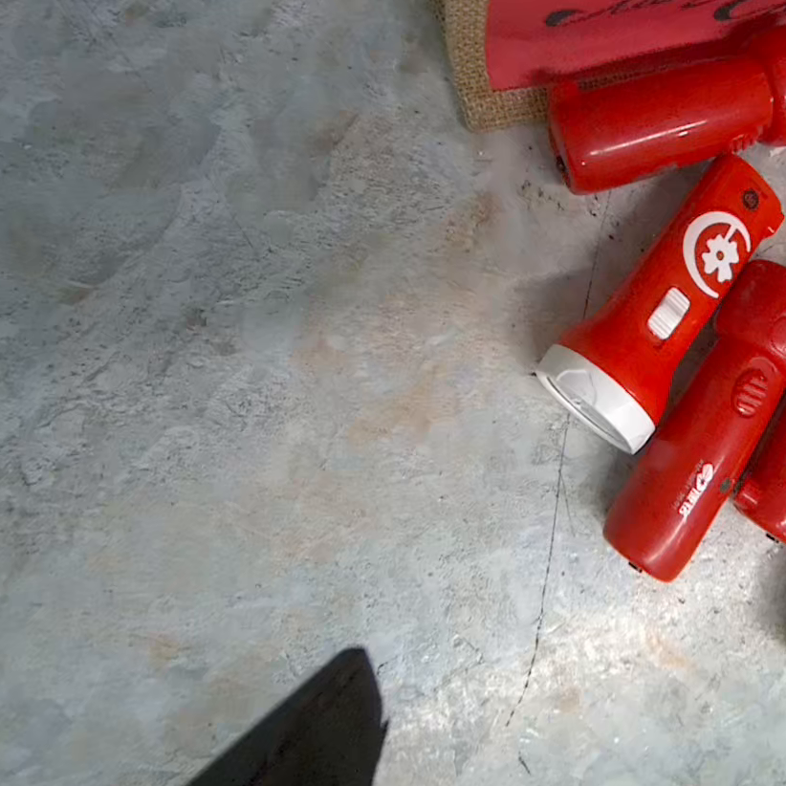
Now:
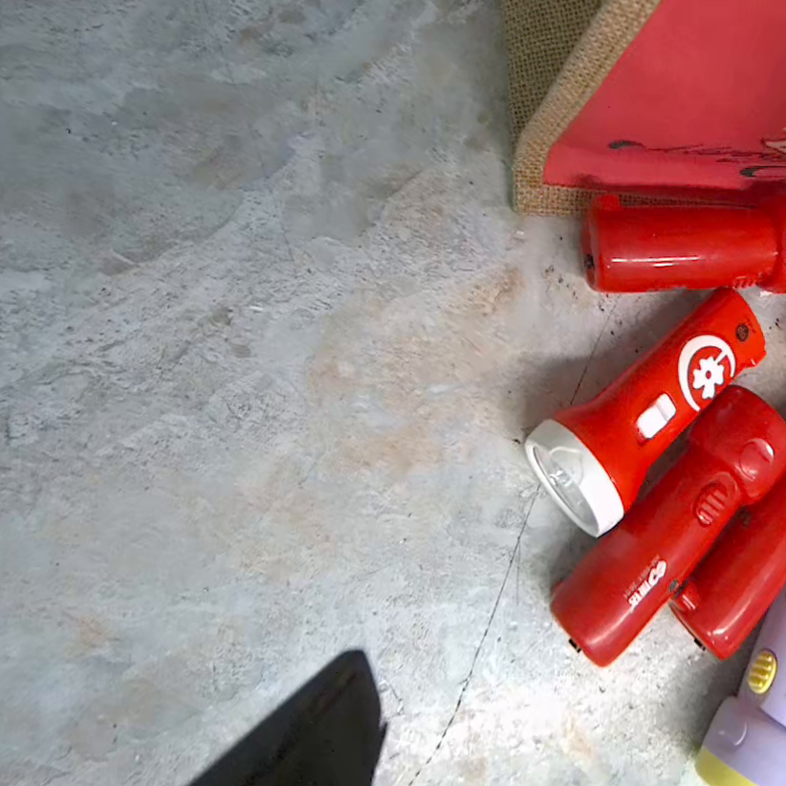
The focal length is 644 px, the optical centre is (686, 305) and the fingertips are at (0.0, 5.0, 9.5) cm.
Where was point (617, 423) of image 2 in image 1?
[627, 331]
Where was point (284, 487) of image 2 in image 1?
[306, 473]
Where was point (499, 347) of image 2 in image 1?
[491, 281]
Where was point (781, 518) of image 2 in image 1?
out of view
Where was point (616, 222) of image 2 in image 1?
[579, 112]
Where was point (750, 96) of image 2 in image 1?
out of view
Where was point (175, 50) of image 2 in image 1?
[64, 50]
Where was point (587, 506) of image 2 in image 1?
[612, 426]
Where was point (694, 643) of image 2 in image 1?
[767, 537]
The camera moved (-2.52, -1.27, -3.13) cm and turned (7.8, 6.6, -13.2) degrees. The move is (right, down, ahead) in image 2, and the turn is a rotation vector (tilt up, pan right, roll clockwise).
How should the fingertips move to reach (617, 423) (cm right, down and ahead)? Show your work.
Same point in image 1: (627, 331)
Lens distortion: small
Without the rotation = (627, 331) rotated by (-7.8, -6.6, 13.2) degrees = (535, 397)
Parallax in x = 535 - 617 = -82 px
Pixels from centre = 535 - 686 = -151 px
Depth = (focal length * move right - pixels from centre * move ahead) / parallax = (644 * (-2.52) - (-151) * (-3.13)) / (-82) = (-1622.88 - 472.63) / (-82) = -2095.51 / (-82) = 25.6 cm
Right of the camera ≈ -2.7 cm
Down from the camera ≈ 4.4 cm
From the fingertips = (right, down, depth) - fingertips = (-2.7, 4.4, 25.6) - (0.0, 5.0, 9.5) = (-2.7, -0.6, 16.1) cm
Between the fingers? no
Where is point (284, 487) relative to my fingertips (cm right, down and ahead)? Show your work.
Same point in image 1: (306, 473)
Lens distortion: small
Without the rotation = (306, 473) rotated by (-7.8, -6.6, 13.2) degrees = (137, 475)
Parallax in x = 137 - 284 = -147 px
Pixels from centre = 137 - 686 = -549 px
Depth = (focal length * move right - pixels from centre * move ahead) / parallax = (644 * (-2.52) - (-549) * (-3.13)) / (-147) = (-1622.88 - 1718.37) / (-147) = -3341.25 / (-147) = 22.7 cm
Right of the camera ≈ -14.2 cm
Down from the camera ≈ 6.0 cm
From the fingertips = (right, down, depth) - fingertips = (-14.2, 6.0, 22.7) - (0.0, 5.0, 9.5) = (-14.2, 1.0, 13.2) cm
Between the fingers? no
